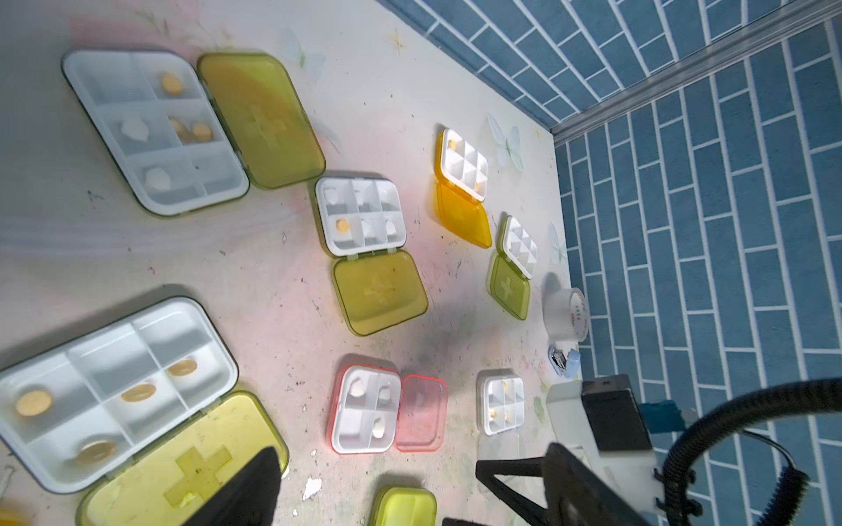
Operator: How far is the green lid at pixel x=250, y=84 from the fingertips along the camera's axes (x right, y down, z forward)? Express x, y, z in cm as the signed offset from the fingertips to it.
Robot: (-13.2, -20.2, 14.7)
